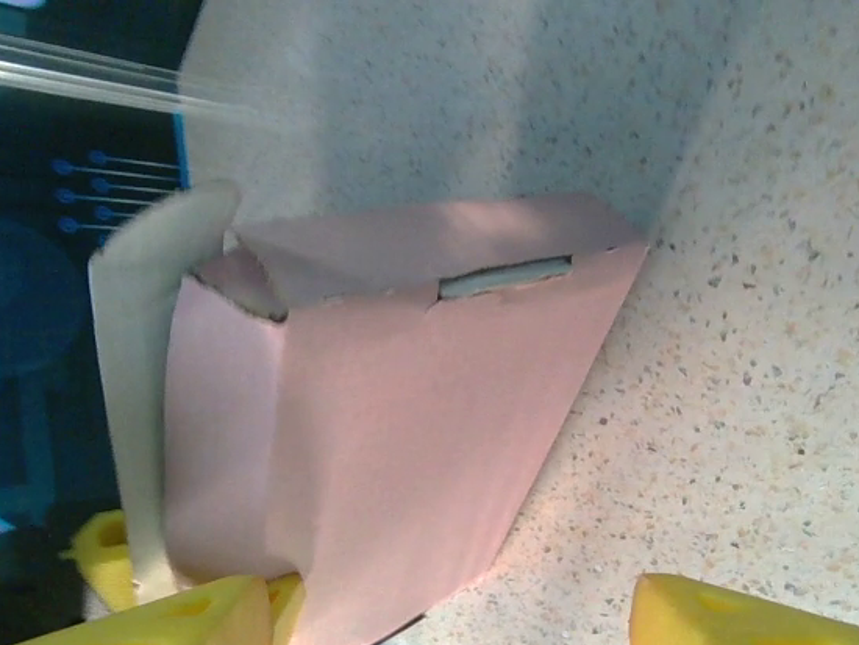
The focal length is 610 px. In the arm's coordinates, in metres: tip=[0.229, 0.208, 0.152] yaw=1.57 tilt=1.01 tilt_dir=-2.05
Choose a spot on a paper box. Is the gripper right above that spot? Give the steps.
Paper box: pixel (378, 367)
Where the gripper would land: (856, 479)
Offset right in the picture ~ -0.058 m
Offset up in the picture ~ 0.034 m
Picture right, in the arm's axes = (cos(yaw), sin(yaw)) = (cos(1.57), sin(1.57)) = (0.001, 1.000)
Picture up, in the arm's axes = (-sin(yaw), cos(yaw)) = (-1.000, 0.001)
Move = offset right * picture right + offset up * picture up = -0.058 * (0.001, 1.000) + 0.034 * (-1.000, 0.001) = (-0.034, -0.058) m
New position = tip + move = (0.229, 0.208) + (-0.034, -0.058) = (0.195, 0.150) m
Distance to move = sqrt((-0.034)**2 + (-0.058)**2) = 0.067 m
Lined up (within 0.02 m)? 0.067 >= 0.02, so no
